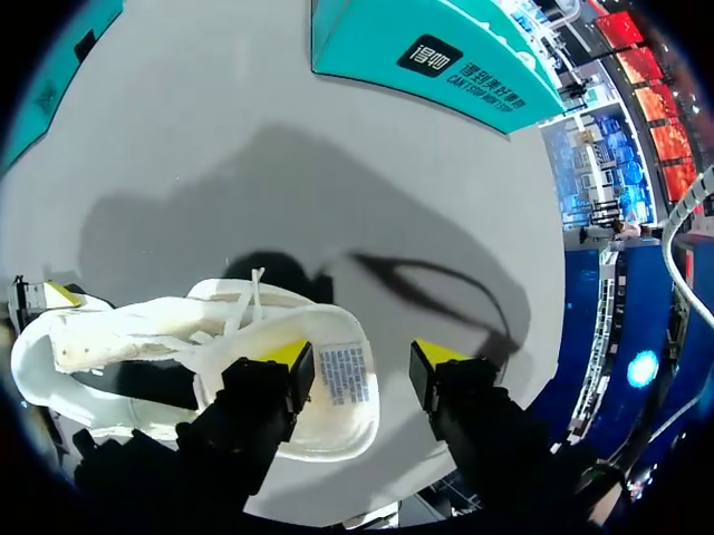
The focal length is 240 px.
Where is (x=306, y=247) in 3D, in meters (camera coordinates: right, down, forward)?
(-0.046, -0.008, 0.193)

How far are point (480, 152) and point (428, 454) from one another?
45.8cm

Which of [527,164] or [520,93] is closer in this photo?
[520,93]

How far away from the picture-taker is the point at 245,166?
0.172 m

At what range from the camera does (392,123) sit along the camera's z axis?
23.4cm

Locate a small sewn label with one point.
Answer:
(343, 372)

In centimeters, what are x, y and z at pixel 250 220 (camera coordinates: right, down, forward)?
(-9.0, -3.0, 17.4)

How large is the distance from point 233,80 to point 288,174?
127 mm

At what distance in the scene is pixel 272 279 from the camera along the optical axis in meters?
0.181

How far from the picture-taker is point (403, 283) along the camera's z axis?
0.232 m

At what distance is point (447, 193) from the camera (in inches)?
10.36

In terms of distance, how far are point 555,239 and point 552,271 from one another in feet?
0.266

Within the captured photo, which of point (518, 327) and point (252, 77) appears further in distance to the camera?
point (518, 327)

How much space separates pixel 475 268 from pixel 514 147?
288mm

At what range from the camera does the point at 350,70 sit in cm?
19.7

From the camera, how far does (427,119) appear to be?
258 millimetres

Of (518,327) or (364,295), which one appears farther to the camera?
(518,327)

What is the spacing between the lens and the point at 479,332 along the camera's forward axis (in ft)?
0.927
